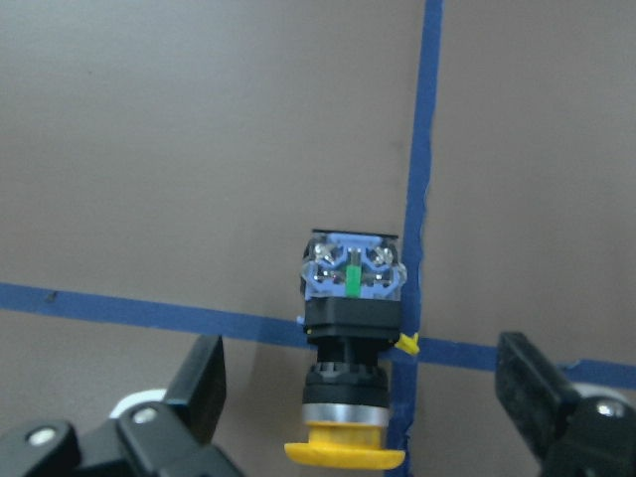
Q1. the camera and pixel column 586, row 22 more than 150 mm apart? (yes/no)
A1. Yes.

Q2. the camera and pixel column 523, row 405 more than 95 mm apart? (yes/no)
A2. Yes.

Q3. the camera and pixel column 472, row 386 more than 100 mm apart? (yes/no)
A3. Yes.

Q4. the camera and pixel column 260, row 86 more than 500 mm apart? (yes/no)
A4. No.

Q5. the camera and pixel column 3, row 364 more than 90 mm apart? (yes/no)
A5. Yes.

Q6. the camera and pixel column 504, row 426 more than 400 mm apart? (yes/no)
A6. No.

